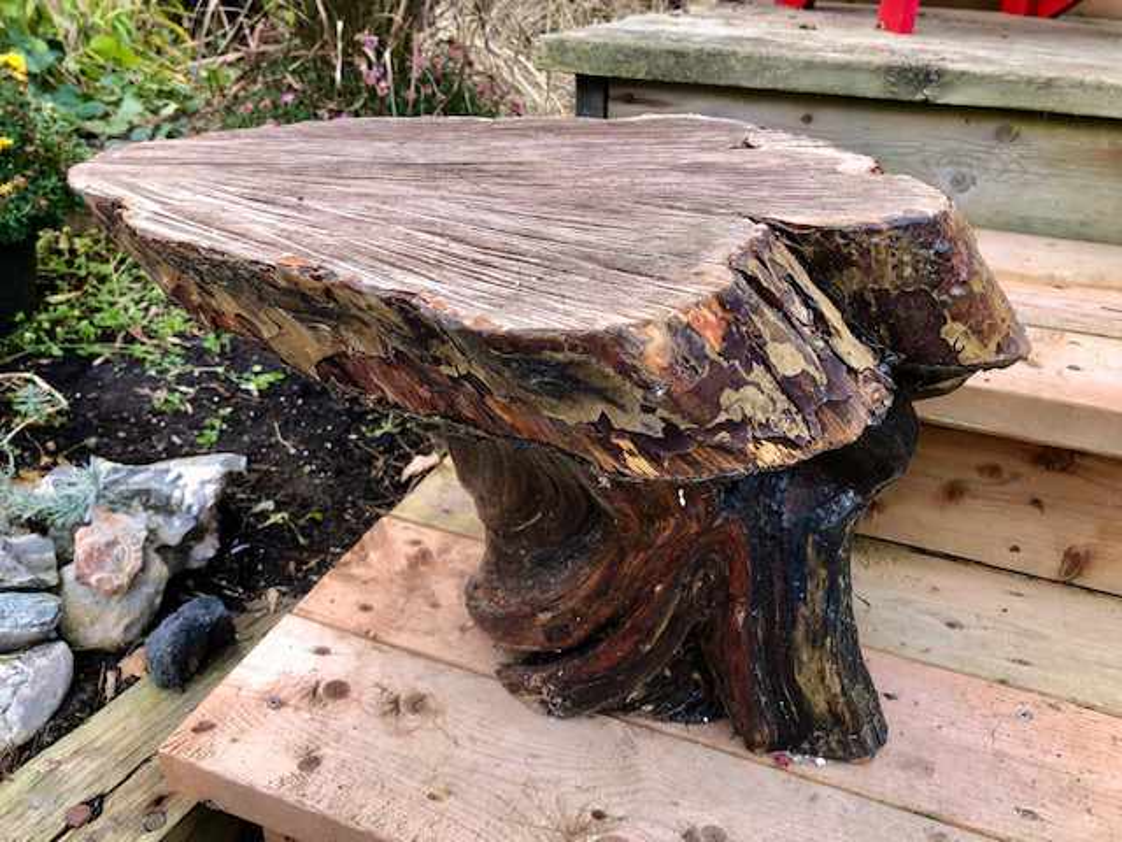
[request] From where the camera stands, is the rock at (174,502) or the dark varnished root at (686,588) closer?
[reply] dark varnished root
